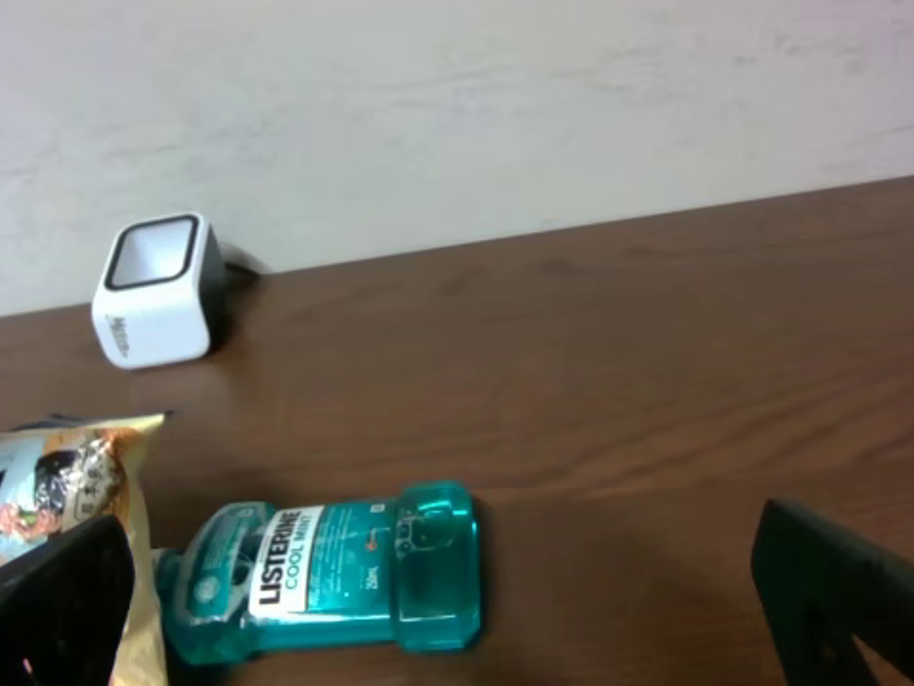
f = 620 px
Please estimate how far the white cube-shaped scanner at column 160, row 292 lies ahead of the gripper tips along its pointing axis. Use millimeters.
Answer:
About 369 mm.
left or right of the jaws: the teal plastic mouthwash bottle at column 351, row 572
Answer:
Left.
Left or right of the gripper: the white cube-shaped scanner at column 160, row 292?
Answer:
Left.
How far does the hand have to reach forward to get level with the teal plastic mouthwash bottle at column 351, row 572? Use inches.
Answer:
About 4.6 in.
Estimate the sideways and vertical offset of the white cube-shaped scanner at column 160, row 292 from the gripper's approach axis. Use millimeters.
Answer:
Left by 207 mm, down by 91 mm.
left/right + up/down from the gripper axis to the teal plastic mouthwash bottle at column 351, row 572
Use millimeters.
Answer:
Left by 32 mm, down by 119 mm.
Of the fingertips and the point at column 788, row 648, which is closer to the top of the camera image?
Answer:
The fingertips.
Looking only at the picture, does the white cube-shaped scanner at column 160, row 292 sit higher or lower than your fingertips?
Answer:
Higher.
